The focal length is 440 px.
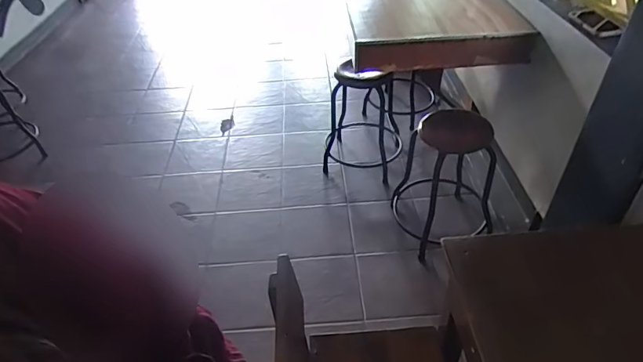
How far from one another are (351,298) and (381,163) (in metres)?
0.689

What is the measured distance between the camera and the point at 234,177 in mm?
2127

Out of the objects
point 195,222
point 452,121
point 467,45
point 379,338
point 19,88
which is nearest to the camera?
point 379,338

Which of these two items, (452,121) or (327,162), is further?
(327,162)

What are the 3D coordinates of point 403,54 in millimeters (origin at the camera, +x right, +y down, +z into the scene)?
(269, -416, 1459)

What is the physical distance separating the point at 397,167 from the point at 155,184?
118.1 centimetres

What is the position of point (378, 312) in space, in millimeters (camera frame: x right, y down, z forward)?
(201, 464, 1569)

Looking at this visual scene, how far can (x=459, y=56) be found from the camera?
147.0 cm

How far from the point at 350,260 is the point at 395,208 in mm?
322

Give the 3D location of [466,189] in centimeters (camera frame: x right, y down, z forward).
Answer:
(64.5, 3.7, 196.9)

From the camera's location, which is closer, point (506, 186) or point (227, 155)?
point (506, 186)

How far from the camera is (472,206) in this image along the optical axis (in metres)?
2.014

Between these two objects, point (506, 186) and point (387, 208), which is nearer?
point (506, 186)

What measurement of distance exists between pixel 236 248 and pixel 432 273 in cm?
79.0

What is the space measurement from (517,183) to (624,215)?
0.667 meters

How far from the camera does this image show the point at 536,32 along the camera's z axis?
1.426 meters

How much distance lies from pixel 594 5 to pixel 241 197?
1512mm

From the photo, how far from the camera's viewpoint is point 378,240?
181.0cm

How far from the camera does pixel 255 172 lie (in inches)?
84.00

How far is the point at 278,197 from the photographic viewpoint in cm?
202.1

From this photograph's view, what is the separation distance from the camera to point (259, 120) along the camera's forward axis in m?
2.491

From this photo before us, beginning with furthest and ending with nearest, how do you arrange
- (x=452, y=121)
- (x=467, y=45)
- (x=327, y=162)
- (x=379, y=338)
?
(x=327, y=162) → (x=452, y=121) → (x=467, y=45) → (x=379, y=338)

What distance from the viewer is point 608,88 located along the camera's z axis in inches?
41.62
